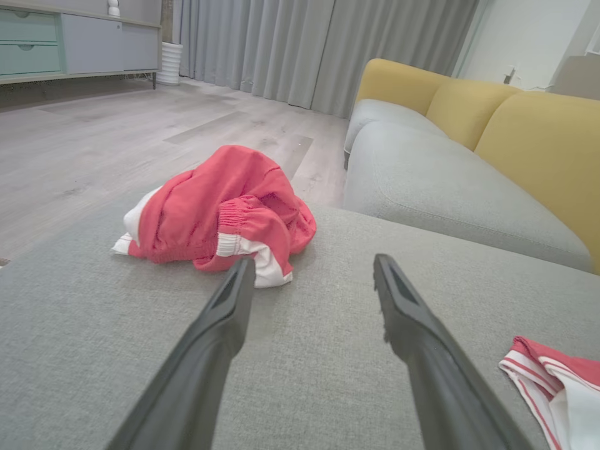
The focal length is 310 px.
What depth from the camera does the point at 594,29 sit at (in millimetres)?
1411

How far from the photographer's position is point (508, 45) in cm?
216.4

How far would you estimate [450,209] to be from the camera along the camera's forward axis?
0.68 m

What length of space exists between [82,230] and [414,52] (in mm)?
3849

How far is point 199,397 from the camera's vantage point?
0.06m

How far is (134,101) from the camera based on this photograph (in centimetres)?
227.8

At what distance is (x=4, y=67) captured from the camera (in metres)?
1.51

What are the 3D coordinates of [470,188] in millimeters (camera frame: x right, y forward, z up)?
(444, 776, 96)

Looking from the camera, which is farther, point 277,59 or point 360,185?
point 277,59

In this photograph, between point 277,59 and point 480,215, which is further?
point 277,59

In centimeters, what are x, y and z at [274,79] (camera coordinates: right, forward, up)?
(-29.5, 365.1, 170.5)

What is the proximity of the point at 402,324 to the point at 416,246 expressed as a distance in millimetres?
355

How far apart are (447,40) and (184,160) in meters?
3.22

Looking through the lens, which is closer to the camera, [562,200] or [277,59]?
[562,200]

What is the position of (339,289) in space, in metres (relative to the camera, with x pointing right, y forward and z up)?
(0.038, 0.294, -0.062)

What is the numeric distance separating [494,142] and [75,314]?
1.65 m

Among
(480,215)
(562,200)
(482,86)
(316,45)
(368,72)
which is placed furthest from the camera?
(316,45)

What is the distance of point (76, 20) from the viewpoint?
1814 mm

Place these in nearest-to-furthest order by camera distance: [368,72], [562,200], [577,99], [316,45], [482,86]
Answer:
1. [562,200]
2. [577,99]
3. [482,86]
4. [368,72]
5. [316,45]

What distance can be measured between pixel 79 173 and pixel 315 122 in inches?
90.87

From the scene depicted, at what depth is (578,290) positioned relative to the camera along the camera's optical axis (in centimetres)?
39.0

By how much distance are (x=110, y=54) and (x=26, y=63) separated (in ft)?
2.10

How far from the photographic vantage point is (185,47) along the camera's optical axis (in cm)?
363.7
